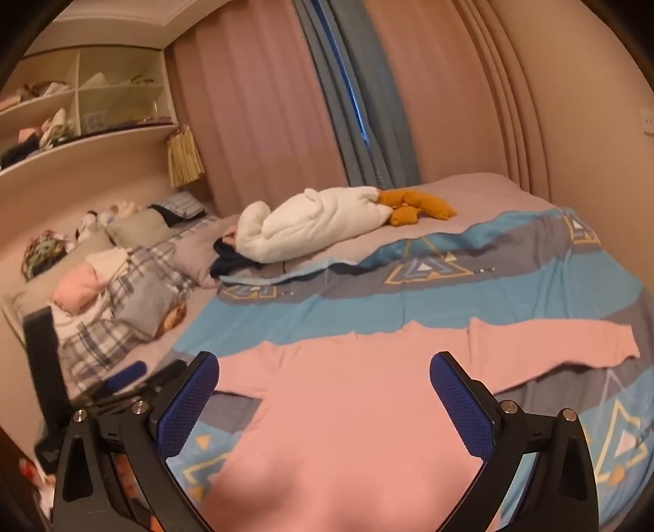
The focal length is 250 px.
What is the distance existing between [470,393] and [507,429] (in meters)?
0.02

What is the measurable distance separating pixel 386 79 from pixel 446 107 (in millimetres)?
271

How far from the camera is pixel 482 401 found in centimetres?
6.7

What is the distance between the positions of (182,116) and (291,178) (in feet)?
2.48

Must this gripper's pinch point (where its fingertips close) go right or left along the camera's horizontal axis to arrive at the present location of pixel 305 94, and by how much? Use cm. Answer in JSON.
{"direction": "left", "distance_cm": 8.9}

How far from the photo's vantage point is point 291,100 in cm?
86.6

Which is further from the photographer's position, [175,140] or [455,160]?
[175,140]

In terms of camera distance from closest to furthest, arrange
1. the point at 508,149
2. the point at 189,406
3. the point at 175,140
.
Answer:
the point at 189,406
the point at 508,149
the point at 175,140

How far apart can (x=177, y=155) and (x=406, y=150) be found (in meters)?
1.13

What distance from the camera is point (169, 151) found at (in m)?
1.03

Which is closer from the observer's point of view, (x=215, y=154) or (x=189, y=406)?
(x=189, y=406)

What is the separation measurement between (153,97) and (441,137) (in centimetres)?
153.0

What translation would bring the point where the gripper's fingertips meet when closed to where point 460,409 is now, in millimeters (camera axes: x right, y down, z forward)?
(50, 12, -52)

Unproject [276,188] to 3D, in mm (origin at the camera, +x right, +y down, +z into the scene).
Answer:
(-224, -414, 1061)

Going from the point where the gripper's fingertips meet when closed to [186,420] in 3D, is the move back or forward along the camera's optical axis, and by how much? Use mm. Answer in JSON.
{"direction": "back", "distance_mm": 58}

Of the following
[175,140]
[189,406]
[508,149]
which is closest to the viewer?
[189,406]

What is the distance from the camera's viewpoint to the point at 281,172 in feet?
3.34

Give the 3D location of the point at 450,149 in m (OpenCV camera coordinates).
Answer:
(0.522, -0.552, 0.867)

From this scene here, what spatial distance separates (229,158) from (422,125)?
890 millimetres

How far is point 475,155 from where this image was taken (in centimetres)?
84.9

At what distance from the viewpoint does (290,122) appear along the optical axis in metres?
0.92

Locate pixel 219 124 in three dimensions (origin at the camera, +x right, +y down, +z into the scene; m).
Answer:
(-0.516, -0.752, 0.964)

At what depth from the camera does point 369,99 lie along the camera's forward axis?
81.9 centimetres

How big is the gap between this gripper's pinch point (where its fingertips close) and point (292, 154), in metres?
1.04

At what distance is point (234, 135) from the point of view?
98.7 centimetres

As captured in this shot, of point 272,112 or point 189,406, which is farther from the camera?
point 272,112

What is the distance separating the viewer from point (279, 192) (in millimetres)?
1067
